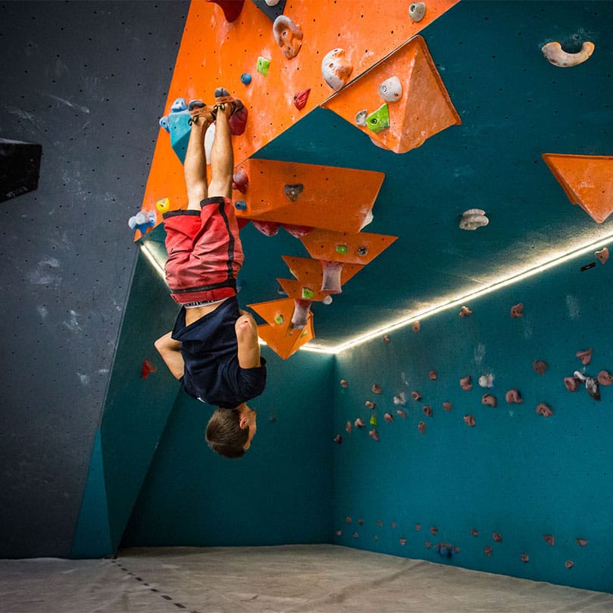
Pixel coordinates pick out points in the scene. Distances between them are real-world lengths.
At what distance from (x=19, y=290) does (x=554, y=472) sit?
372cm

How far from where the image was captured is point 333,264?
406cm

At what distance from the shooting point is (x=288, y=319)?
504 centimetres

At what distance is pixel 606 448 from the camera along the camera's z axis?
3971 millimetres

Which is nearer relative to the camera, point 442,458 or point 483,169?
point 483,169

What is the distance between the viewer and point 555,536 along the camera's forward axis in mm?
4258

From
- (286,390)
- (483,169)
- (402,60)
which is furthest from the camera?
(286,390)

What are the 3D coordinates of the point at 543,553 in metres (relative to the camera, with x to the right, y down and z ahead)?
(1.58, 1.65, 4.33)

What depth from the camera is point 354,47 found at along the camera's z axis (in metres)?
2.35

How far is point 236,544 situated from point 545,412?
3681mm

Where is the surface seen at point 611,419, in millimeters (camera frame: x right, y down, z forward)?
(1852, 686, 3951)

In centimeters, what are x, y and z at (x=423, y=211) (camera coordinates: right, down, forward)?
(66, -53, 363)

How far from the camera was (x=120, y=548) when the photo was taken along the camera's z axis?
236 inches

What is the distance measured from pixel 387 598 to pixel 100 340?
251 cm

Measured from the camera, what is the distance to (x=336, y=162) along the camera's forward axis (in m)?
3.09

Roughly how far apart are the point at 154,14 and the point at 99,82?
19.9 inches

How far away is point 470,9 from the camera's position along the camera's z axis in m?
1.99

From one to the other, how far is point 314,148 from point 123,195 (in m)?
1.64

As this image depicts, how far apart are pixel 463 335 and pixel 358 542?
2.65 meters

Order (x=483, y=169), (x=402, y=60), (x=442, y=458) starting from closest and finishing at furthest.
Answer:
(x=402, y=60)
(x=483, y=169)
(x=442, y=458)

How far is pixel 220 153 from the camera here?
8.91 feet

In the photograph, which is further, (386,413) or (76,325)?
(386,413)

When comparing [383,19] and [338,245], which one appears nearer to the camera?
[383,19]
